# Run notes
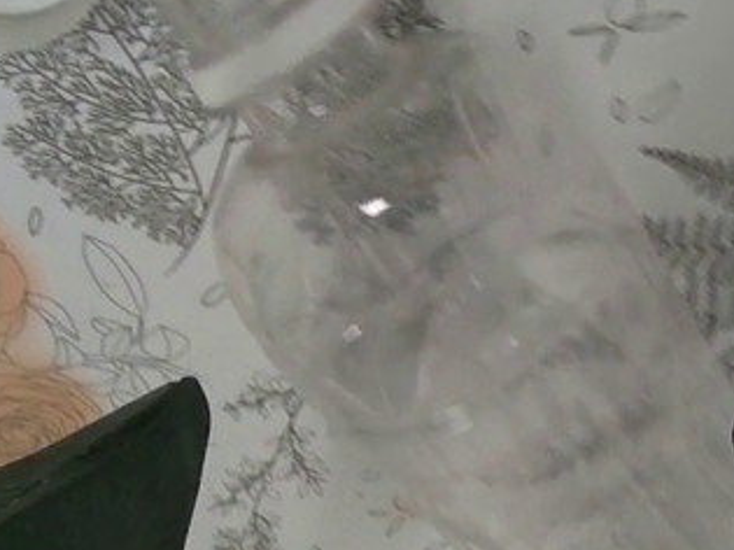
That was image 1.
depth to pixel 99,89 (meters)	0.173
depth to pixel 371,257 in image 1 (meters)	0.194
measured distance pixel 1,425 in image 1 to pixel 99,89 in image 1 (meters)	0.086
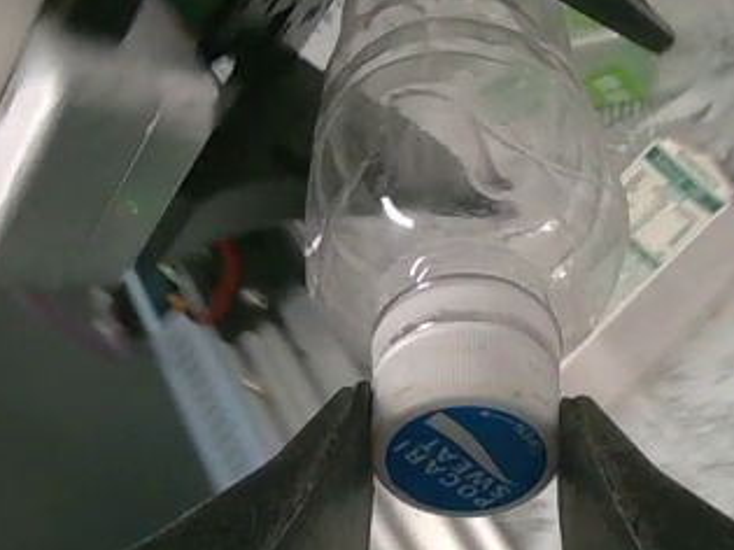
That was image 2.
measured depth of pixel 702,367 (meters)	0.389
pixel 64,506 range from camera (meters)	0.618
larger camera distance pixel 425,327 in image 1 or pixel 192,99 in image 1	pixel 425,327 in image 1
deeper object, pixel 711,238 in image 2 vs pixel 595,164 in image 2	pixel 711,238 in image 2
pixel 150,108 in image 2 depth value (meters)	0.124
